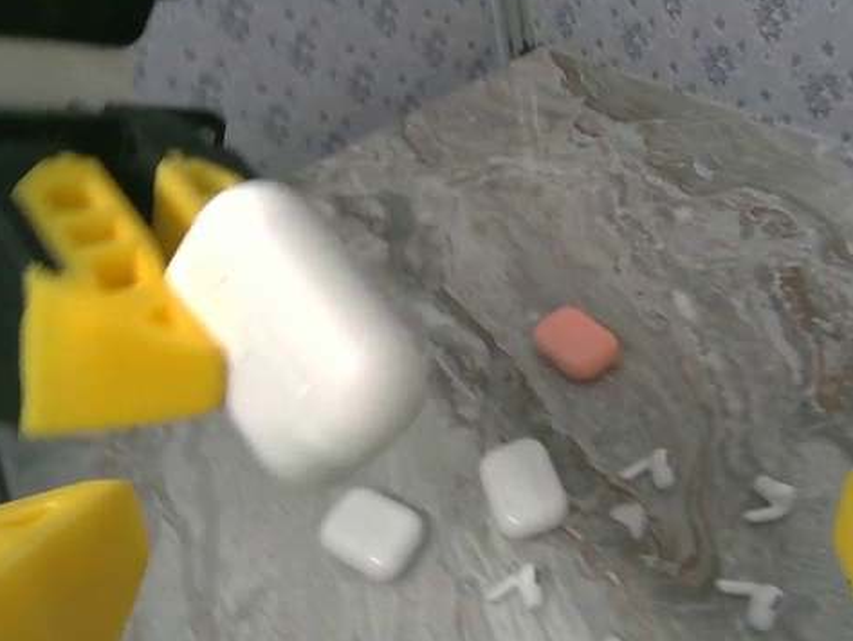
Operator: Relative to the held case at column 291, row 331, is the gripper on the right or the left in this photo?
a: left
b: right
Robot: b
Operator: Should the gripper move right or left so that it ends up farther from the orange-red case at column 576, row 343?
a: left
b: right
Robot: a
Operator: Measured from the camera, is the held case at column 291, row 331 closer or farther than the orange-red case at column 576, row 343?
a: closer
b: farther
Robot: a
